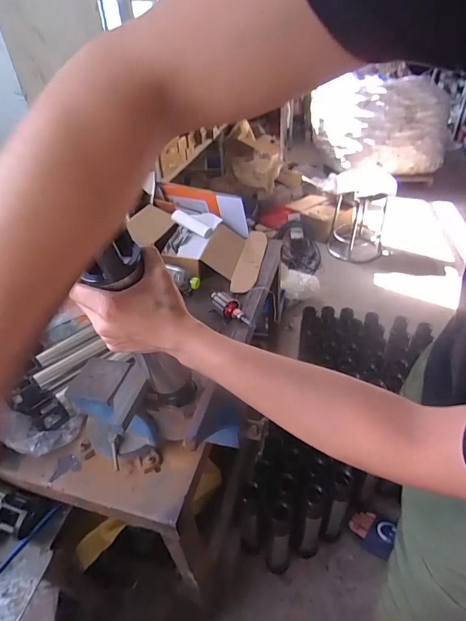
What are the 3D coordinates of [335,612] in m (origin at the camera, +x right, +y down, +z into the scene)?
(0.294, 0.865, 1.036)

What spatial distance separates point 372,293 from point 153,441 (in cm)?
191.4

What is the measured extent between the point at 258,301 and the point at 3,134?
4.406ft

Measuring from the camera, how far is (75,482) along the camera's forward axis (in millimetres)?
635

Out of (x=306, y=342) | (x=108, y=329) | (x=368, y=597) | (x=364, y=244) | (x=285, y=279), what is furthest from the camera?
(x=364, y=244)

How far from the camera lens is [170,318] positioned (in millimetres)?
379

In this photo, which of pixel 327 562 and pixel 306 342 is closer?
pixel 327 562

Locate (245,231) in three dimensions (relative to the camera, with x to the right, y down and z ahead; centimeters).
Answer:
(4.6, -28.9, 131.5)

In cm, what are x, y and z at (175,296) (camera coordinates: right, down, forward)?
(-6.1, -1.5, 38.5)

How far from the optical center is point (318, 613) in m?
1.035

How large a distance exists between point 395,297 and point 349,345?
0.969 meters

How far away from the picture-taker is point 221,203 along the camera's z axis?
126.4 cm

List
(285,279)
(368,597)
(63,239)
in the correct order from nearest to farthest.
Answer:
(63,239) → (368,597) → (285,279)

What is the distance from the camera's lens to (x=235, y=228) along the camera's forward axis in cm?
130.5

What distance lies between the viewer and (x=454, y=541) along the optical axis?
0.481 meters

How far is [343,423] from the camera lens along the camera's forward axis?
31.9 cm

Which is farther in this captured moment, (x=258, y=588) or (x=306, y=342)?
(x=306, y=342)

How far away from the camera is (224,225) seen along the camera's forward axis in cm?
129.0

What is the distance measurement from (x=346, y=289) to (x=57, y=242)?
7.296 feet

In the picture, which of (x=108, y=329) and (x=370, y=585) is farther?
(x=370, y=585)

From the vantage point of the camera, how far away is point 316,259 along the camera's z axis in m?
2.612

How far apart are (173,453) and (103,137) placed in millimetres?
594

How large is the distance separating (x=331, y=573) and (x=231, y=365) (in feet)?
3.618
